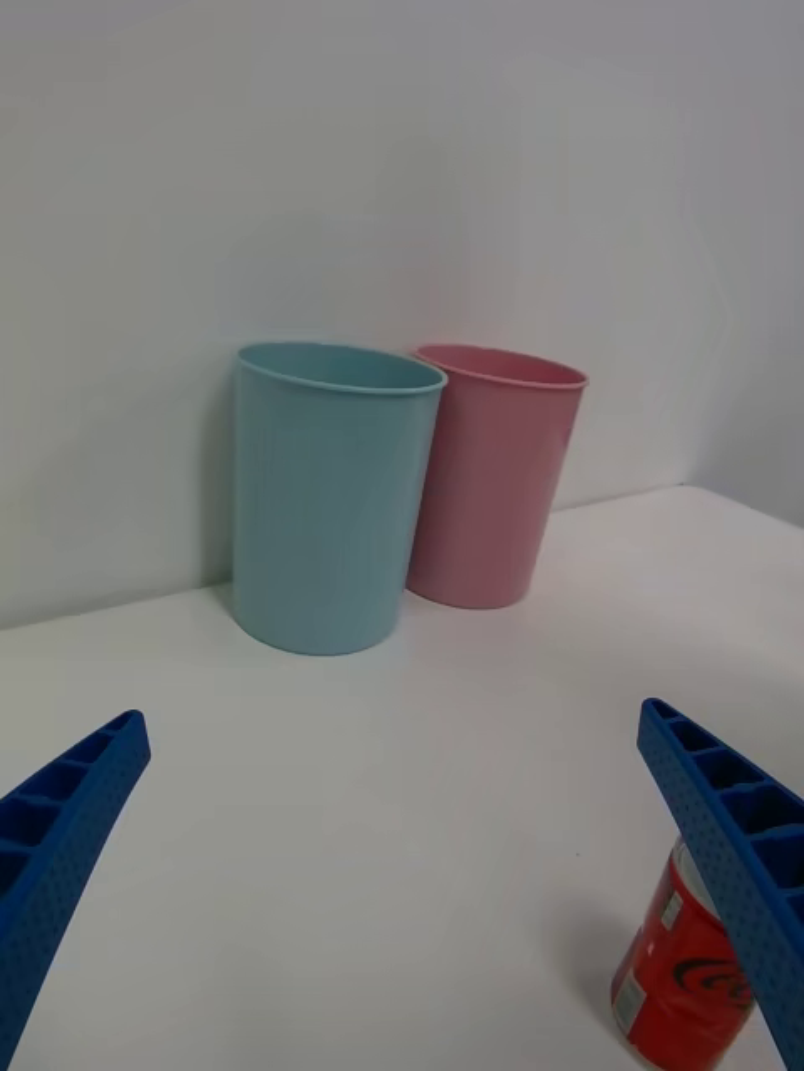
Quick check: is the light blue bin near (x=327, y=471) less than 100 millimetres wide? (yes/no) No.
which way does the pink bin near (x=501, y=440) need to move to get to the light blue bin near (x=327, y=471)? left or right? Left.
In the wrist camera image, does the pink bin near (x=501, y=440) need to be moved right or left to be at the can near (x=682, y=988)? Right.
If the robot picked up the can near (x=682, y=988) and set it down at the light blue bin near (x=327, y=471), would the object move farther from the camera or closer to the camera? Farther.
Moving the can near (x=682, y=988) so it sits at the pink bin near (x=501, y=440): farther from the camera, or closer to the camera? Farther.
